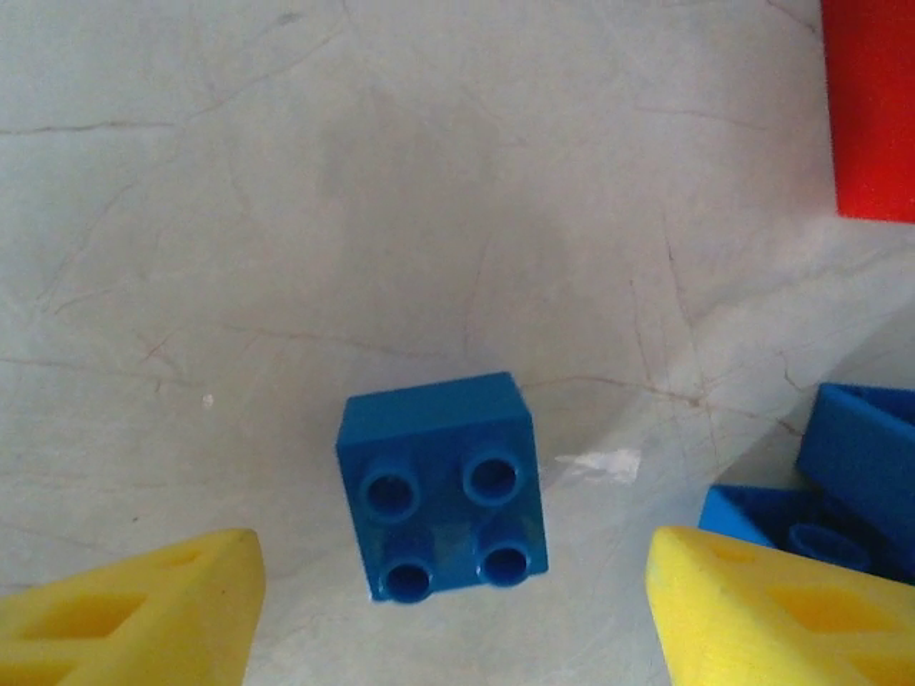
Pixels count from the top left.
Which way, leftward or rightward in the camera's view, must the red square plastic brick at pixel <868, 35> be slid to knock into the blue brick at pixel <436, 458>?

Leftward

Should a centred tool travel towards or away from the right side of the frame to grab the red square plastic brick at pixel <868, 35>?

Towards

